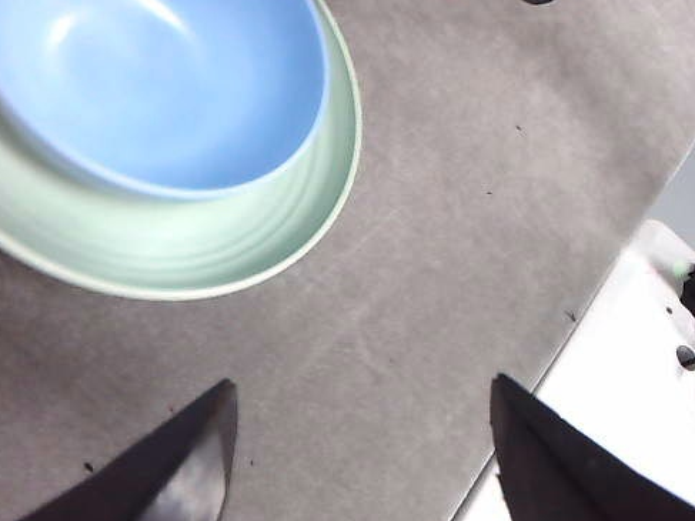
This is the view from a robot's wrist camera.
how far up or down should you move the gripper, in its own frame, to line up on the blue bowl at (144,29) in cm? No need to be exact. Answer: up by 6
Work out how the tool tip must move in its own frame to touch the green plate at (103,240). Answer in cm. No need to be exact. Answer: left by 12, down by 3 and forward by 17
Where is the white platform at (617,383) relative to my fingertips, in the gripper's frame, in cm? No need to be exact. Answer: right by 17, down by 18 and forward by 28
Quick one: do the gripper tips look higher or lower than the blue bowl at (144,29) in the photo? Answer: lower
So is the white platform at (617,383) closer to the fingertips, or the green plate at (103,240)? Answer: green plate
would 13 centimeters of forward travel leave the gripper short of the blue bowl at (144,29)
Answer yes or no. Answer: yes
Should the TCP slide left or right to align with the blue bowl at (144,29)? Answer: left
